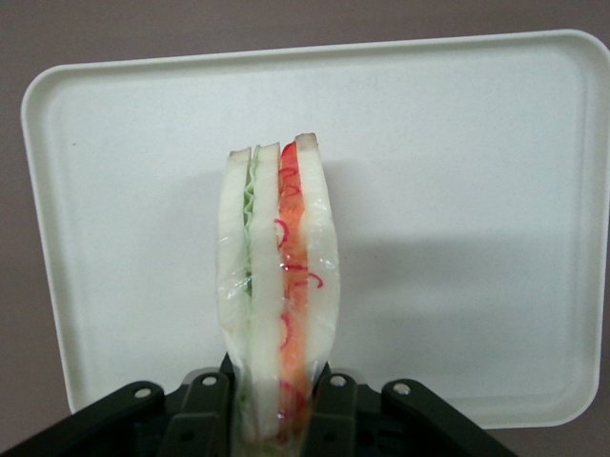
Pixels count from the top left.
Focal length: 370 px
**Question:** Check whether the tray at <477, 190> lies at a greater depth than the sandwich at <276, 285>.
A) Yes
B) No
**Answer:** A)

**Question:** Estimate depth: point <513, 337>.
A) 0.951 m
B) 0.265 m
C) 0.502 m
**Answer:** B)

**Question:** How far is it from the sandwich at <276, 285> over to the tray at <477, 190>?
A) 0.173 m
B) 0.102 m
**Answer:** A)

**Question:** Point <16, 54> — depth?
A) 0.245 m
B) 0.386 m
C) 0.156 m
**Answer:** A)

